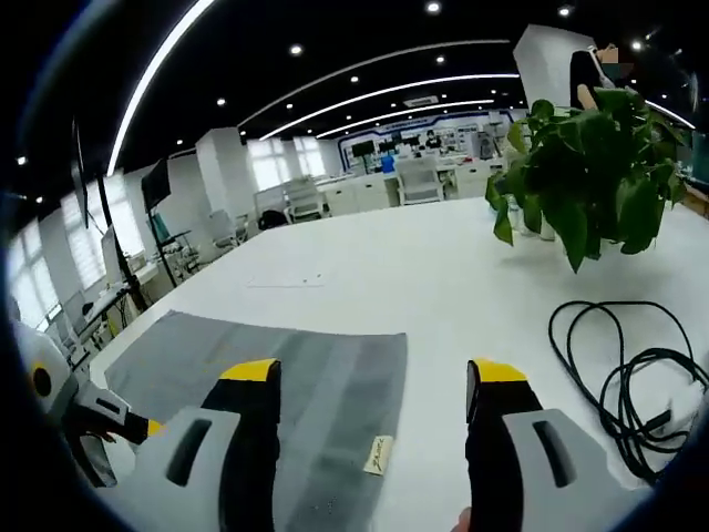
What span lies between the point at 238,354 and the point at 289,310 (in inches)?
5.02

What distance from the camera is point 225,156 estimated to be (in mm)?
3718

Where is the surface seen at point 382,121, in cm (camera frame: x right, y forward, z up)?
(42.0, 546.4, 362.1)

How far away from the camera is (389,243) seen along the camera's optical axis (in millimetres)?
606

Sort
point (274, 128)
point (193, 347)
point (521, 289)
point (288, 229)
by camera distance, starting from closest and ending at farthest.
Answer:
point (521, 289), point (193, 347), point (288, 229), point (274, 128)

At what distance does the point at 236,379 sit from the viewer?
0.077m

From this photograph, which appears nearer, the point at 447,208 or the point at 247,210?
the point at 447,208

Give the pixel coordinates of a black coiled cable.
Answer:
[626, 367]

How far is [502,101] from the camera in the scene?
14.848 ft

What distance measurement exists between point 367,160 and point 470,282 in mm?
5762

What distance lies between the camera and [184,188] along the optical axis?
3.712m

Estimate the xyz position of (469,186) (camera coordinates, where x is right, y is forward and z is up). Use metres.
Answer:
(1.108, 2.294, 0.772)

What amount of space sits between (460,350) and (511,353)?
6.2cm

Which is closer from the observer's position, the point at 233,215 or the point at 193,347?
the point at 193,347

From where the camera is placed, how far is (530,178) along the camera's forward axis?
0.271 m

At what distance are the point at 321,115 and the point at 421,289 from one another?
20.581ft

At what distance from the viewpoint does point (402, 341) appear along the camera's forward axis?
0.919 feet

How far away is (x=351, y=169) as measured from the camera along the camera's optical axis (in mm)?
5825

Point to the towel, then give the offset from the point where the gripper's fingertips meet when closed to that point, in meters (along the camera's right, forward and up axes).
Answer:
(321,382), offset (-0.064, 0.115, -0.090)

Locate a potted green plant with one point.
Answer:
(582, 166)
